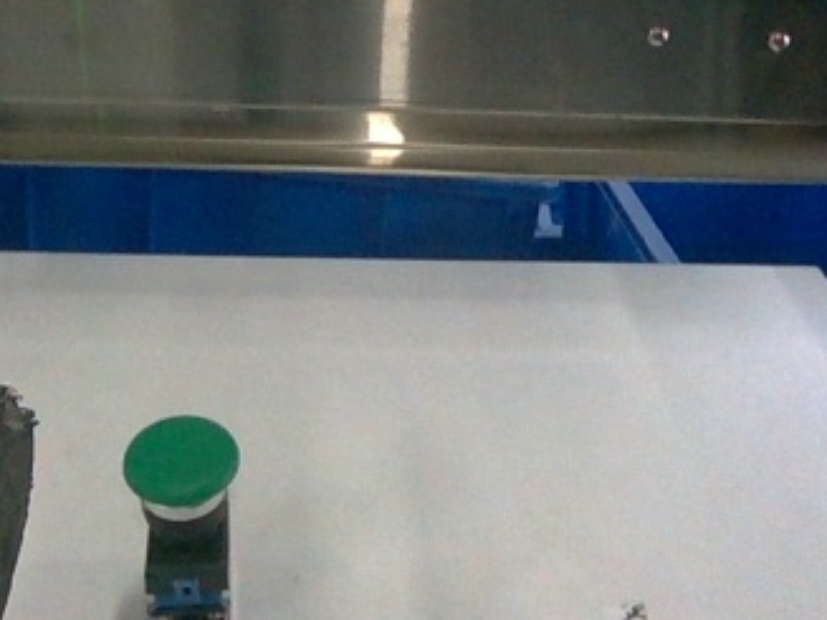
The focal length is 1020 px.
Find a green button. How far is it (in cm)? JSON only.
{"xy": [178, 459], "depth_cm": 33.2}
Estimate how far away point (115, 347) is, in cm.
49.2
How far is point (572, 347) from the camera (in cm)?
51.1
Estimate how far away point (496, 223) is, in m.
0.865
